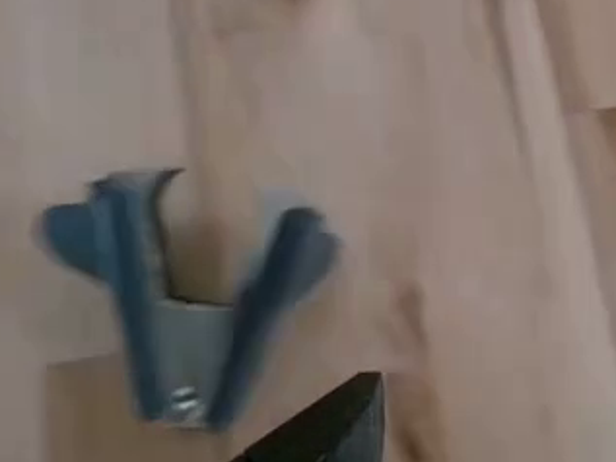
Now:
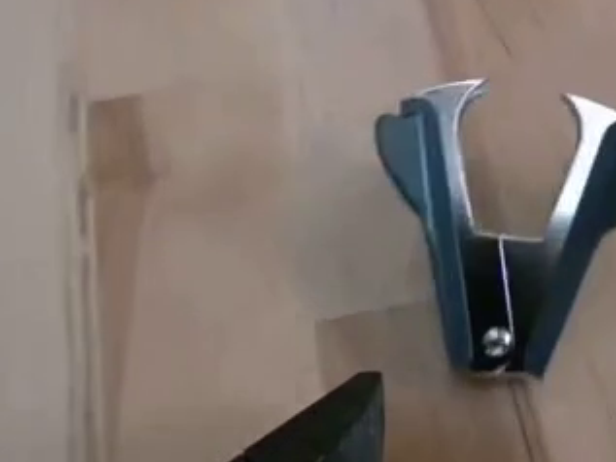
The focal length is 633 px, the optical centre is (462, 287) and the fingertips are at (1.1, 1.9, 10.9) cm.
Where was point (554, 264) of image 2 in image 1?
[236, 332]
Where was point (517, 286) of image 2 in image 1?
[204, 348]
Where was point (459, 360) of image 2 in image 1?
[150, 412]
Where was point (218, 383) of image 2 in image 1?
out of view
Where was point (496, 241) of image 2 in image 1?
[183, 310]
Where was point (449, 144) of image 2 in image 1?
[137, 225]
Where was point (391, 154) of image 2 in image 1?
[65, 241]
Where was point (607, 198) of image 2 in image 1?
[285, 278]
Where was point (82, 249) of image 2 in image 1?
out of view
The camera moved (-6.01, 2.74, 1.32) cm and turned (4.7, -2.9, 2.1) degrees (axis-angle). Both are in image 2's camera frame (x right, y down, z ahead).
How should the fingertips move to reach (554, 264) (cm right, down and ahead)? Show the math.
Match in image 1: (236, 332)
Lens distortion: small
Corrected for the turn = (236, 332) rotated by (-4.7, 2.9, -2.1) degrees = (272, 391)
Disparity in x = 272 - 554 = -282 px
Pixels from centre = 272 - 462 = -190 px
Depth = (focal length * move right - pixels from centre * move ahead) / disparity = (633 * (-6.01) - (-190) * 1.32) / (-282) = (-3804.33 - (-250.8)) / (-282) = -3553.53 / (-282) = 12.6 cm
Right of the camera = (x - centre x) * depth / focal length = (554 - 462) * 12.6 / 633 = 1.8 cm
Down from the camera = (y - centre y) * depth / focal length = (264 - 287) * 12.6 / 633 = -0.5 cm
Offset = (right, down, depth) - fingertips = (1.8, -0.5, 12.6) - (1.1, 1.9, 10.9) = (0.7, -2.4, 1.7) cm
If I closed now, would that point be between the fingertips? no
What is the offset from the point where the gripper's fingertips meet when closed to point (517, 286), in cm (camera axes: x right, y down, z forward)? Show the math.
Match in image 1: (204, 348)
Lens distortion: small
Corrected for the turn = (204, 348) rotated by (-4.7, 2.9, -2.1) degrees = (241, 408)
Disparity in x = 241 - 517 = -276 px
Pixels from centre = 241 - 462 = -221 px
Depth = (focal length * move right - pixels from centre * move ahead) / disparity = (633 * (-6.01) - (-221) * 1.32) / (-276) = (-3804.33 - (-291.72)) / (-276) = -3512.61 / (-276) = 12.7 cm
Right of the camera = (x - centre x) * depth / focal length = (517 - 462) * 12.7 / 633 = 1.1 cm
Down from the camera = (y - centre y) * depth / focal length = (286 - 287) * 12.7 / 633 = 0.0 cm
Offset = (right, down, depth) - fingertips = (1.1, 0.0, 12.7) - (1.1, 1.9, 10.9) = (0.0, -1.9, 1.8) cm
If I closed now, would that point be between the fingertips? no
